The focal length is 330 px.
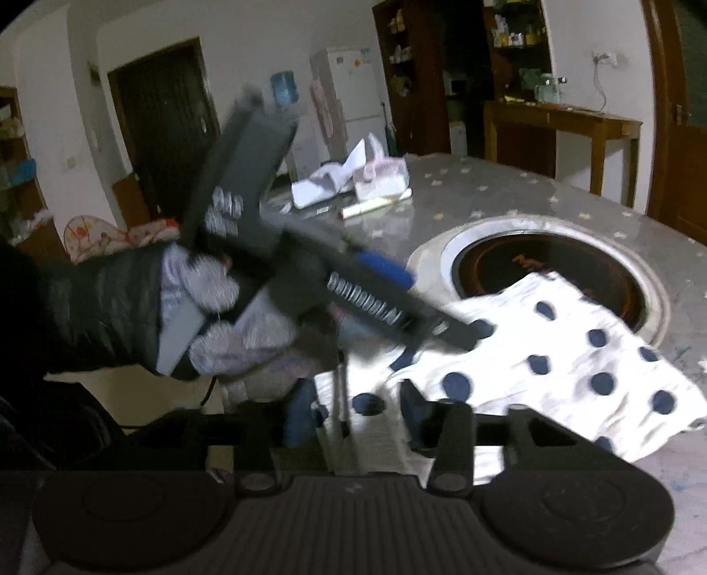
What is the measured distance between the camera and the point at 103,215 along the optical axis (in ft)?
6.85

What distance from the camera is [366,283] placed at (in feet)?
0.46

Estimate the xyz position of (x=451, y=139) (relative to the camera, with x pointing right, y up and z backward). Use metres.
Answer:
(1.154, 1.917, -3.312)

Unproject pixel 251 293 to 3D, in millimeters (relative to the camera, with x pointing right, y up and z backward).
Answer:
(-58, 7, -182)

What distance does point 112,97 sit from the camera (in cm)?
218.8

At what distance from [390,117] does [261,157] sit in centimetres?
395.8

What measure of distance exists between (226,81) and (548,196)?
3486mm

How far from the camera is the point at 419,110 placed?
3153mm

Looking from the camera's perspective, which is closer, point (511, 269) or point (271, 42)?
point (511, 269)

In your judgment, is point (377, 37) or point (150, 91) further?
point (377, 37)

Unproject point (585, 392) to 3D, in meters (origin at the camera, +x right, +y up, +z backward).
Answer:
(0.140, -0.052, -0.155)

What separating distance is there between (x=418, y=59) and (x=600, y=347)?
146.23 inches

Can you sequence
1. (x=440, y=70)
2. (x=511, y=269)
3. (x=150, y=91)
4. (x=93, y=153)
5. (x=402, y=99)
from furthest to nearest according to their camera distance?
1. (x=402, y=99)
2. (x=440, y=70)
3. (x=150, y=91)
4. (x=93, y=153)
5. (x=511, y=269)

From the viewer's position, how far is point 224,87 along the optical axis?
2.69 meters

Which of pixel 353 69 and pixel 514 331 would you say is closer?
pixel 514 331

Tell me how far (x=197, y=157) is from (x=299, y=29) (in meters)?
1.83

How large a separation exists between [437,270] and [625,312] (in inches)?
8.34

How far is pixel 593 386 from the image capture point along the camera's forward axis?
0.16m

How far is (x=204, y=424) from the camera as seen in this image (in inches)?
3.16

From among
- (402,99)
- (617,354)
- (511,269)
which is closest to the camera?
(617,354)

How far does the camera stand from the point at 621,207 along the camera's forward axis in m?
0.42

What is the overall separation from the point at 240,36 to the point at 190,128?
3.793ft

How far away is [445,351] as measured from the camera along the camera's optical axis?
194 mm
